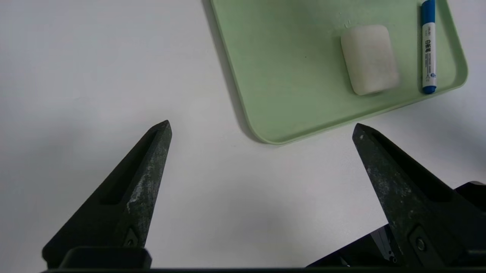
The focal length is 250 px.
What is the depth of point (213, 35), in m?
0.272
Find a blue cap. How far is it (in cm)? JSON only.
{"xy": [429, 89], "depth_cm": 34.6}
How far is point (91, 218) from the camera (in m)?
0.070
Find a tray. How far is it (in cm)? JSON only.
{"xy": [281, 33], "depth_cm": 29.6}
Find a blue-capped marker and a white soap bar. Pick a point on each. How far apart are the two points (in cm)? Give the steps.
Blue-capped marker: pixel (429, 63), depth ≈ 35.1 cm
White soap bar: pixel (370, 59), depth ≈ 29.8 cm
Difference in the image plane ≈ 11.5 cm
Depth difference = 35.1 - 29.8 = 5.3 cm
Straight-line distance = √(difference in the image plane² + depth difference²) = √(11.5² + 5.3²) = 12.7 cm
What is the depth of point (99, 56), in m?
0.234
